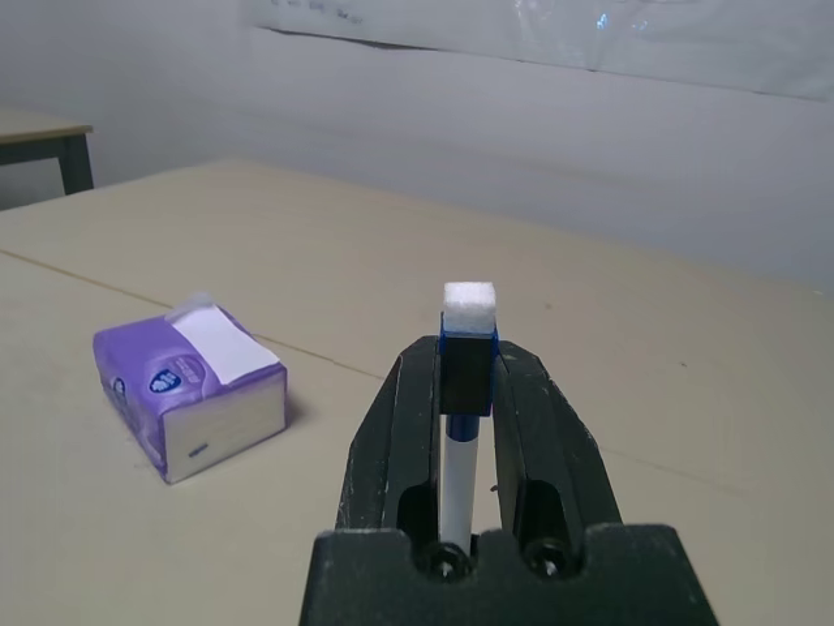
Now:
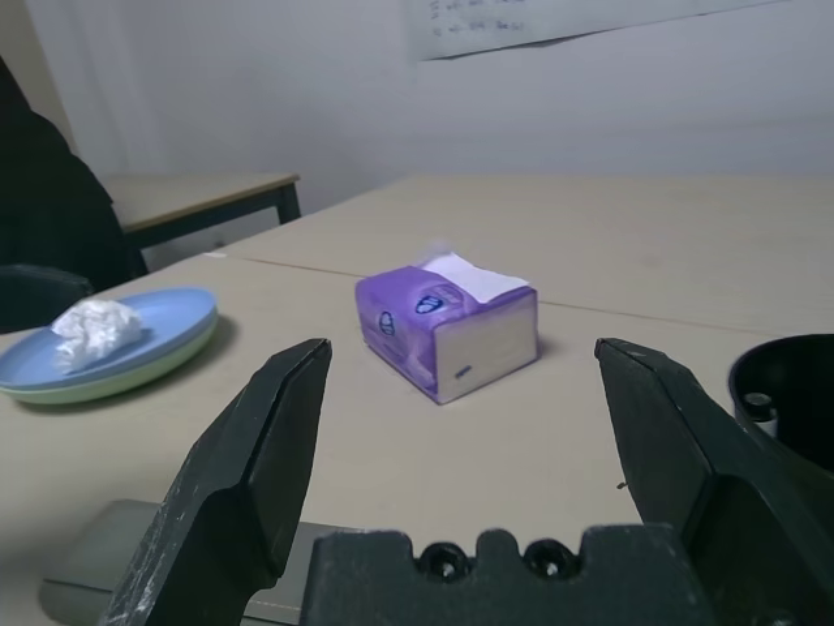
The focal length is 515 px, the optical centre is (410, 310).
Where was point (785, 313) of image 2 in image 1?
hidden
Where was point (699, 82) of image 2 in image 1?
[509, 121]
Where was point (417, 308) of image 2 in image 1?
[152, 384]
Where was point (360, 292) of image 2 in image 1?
[97, 345]
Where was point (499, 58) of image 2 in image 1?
[335, 47]
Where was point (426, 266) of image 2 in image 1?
[179, 322]
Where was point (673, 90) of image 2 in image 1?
[488, 122]
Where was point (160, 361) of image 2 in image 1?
out of view
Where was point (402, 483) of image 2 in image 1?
[96, 594]
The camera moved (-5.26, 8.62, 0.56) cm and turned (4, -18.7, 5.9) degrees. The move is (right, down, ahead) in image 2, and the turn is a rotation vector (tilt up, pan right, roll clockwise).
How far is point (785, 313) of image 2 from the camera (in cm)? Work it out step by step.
In image 1: hidden, so can't triangulate
Estimated depth ~ 41.6 cm
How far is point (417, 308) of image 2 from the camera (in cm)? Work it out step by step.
In image 1: (152, 384)
Lens distortion: small
Without the rotation = (152, 384) rotated by (-4, 18.7, -5.9) degrees = (346, 428)
Shift in y = 428 - 308 = 120 px
Pixels from centre = 428 - 310 = 118 px
Depth = (focal length * move down - pixels from centre * move ahead) / shift = (515 * 8.62 - 118 * 0.56) / 120 = (4439.3 - 66.08) / 120 = 4373.22 / 120 = 36.4 cm
